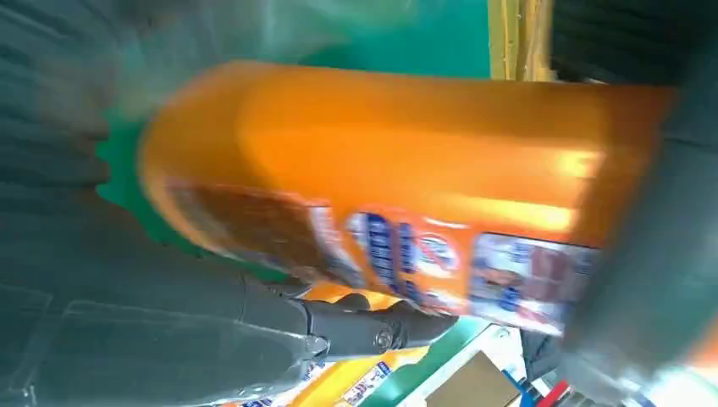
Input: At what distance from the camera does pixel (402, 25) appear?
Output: 24.0 cm
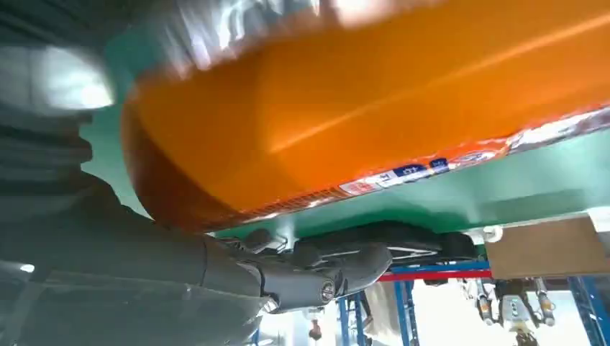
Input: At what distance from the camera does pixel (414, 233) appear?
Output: 63.1 cm
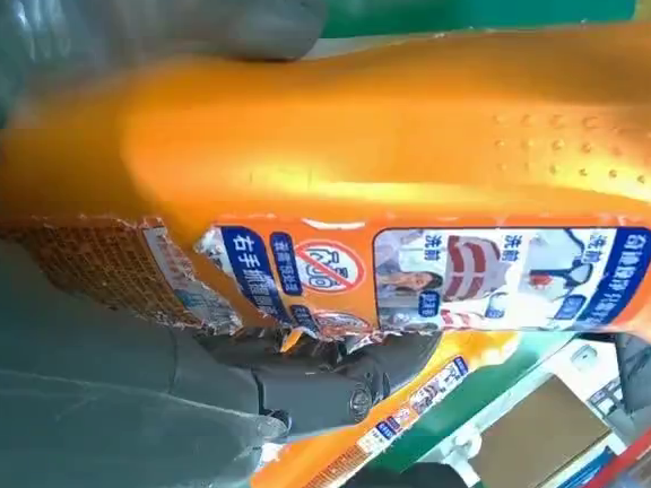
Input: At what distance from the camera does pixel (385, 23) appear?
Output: 22.1 cm
